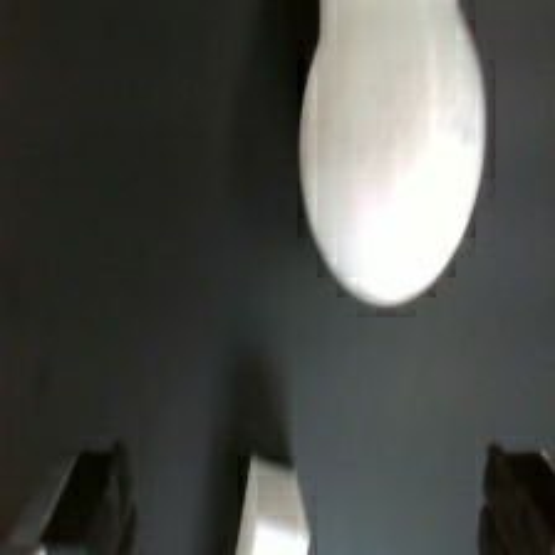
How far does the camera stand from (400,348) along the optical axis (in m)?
0.177

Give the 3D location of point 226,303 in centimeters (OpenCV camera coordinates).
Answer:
(-2.3, 0.7, 16.4)

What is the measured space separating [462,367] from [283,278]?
0.088m

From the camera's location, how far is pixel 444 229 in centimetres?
11.8

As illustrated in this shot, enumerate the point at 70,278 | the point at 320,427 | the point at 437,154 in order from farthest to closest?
the point at 320,427, the point at 70,278, the point at 437,154

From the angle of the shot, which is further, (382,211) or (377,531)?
(377,531)

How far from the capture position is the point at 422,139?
4.40 inches

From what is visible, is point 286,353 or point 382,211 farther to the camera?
point 286,353

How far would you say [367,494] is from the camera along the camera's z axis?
180mm

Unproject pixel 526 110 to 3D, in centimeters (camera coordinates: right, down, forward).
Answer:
(11.1, -4.2, 17.8)

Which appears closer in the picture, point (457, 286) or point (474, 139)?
point (474, 139)

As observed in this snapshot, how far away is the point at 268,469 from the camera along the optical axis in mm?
168

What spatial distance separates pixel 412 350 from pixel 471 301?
3.1 centimetres

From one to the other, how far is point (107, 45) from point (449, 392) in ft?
0.552

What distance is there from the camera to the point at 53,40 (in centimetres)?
14.6

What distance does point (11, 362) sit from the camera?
0.502 ft

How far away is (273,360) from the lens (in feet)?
0.554

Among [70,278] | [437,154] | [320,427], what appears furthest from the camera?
[320,427]

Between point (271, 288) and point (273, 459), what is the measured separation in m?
0.043

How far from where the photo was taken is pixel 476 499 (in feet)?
0.622

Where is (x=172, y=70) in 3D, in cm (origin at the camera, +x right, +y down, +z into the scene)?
(-4.3, -4.5, 15.3)

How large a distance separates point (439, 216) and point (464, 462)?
0.101 metres
